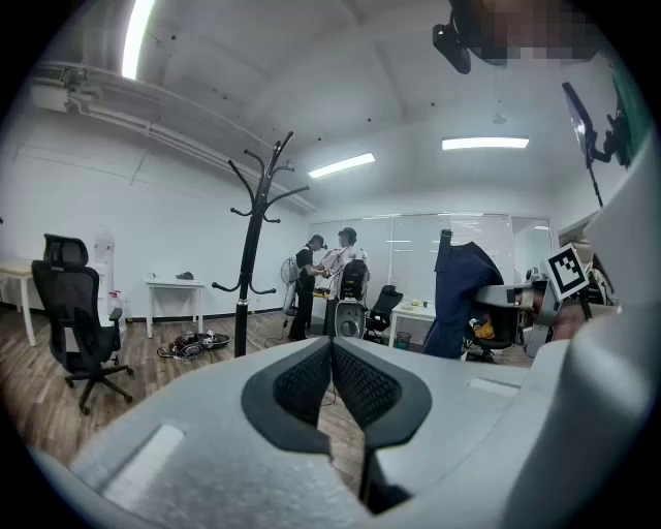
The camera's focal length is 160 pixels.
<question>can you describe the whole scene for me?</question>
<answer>it's a wide fisheye view of a white-walled room with a wood-look floor and long ceiling lights. two people stand near the back, with office chairs, white tables and a dark branching stand around the room. a gripper with dark, textured jaws fills the bottom of the view, and there's a dark blue garment and a black-and-white square marker on the right.</answer>
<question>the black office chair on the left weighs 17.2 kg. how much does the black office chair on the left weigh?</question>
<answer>the black office chair on the left weighs 17.2 kg.</answer>
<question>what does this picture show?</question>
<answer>a fisheye view from a gripper camera of an office-like room with two people standing in the back and furniture around them.</answer>
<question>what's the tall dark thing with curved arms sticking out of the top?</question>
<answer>a coat rack</answer>
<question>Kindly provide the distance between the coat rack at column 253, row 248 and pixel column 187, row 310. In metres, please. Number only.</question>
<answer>2.76</answer>
